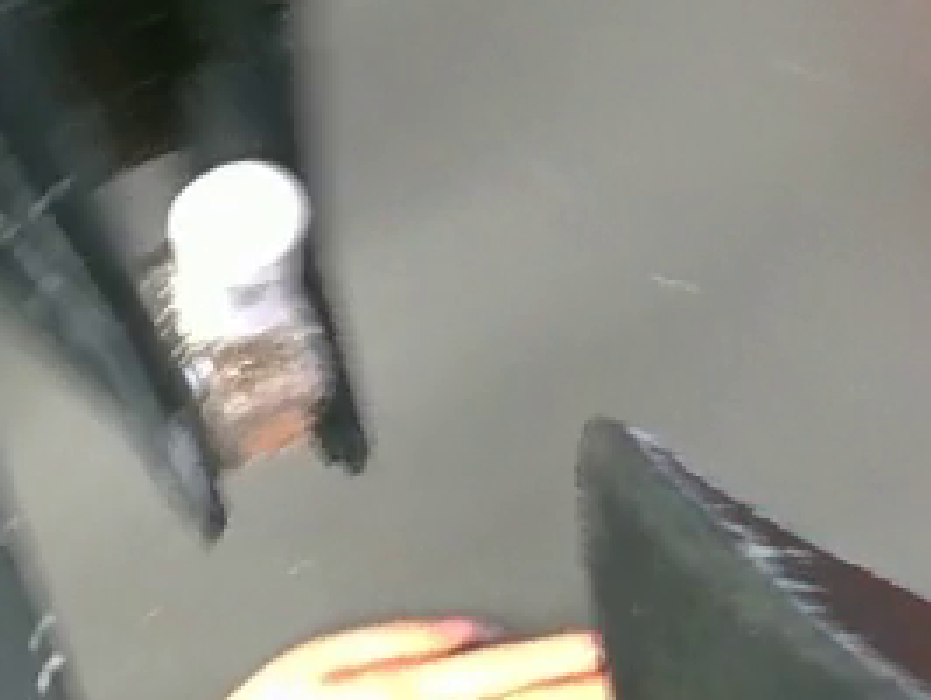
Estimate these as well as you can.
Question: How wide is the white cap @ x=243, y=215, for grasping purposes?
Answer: 20 millimetres.

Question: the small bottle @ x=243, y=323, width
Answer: 22 millimetres.

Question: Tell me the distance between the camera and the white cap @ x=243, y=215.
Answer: 204 millimetres.

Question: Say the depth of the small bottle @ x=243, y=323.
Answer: 217 millimetres.

